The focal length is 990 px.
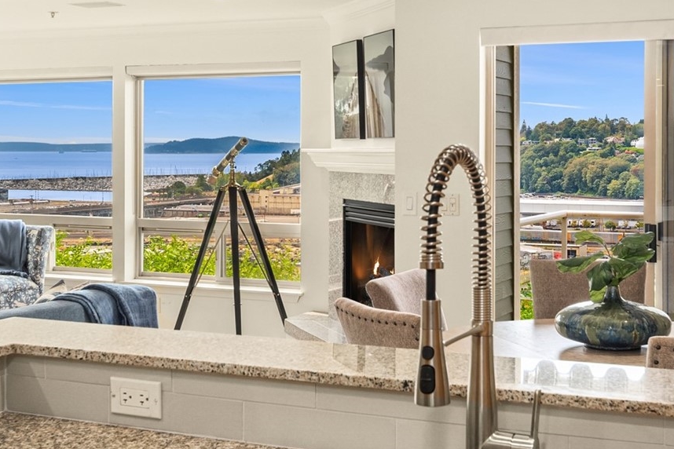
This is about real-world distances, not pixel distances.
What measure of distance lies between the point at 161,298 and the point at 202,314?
40 cm

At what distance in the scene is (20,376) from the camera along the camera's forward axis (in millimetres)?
1915

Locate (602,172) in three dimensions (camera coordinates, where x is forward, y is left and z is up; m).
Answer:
(5.01, -1.35, 0.27)

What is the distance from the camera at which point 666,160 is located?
483 cm

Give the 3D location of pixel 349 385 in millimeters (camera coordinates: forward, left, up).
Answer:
(1628, -20, -265)

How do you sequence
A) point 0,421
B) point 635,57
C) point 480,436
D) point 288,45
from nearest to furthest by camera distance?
point 480,436 → point 0,421 → point 635,57 → point 288,45

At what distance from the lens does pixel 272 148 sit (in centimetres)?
723

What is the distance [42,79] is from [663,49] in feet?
16.2

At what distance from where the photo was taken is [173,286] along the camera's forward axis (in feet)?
24.2

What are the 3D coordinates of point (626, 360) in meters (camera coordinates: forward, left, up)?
(3.14, -0.92, -0.43)

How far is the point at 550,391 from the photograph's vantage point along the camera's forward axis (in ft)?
4.91

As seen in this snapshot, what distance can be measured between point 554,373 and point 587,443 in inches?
7.1

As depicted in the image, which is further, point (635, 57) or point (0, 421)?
point (635, 57)

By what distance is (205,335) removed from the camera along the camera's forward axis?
208cm

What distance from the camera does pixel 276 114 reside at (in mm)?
7206

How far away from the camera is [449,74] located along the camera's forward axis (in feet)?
16.8

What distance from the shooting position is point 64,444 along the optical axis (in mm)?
1697

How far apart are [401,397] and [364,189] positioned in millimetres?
4702

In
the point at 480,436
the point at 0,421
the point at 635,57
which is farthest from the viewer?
the point at 635,57

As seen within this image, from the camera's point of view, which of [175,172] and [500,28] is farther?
[175,172]

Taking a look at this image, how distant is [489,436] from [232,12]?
5508 millimetres

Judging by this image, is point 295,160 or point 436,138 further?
point 295,160

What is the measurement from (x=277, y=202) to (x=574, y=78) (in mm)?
2820
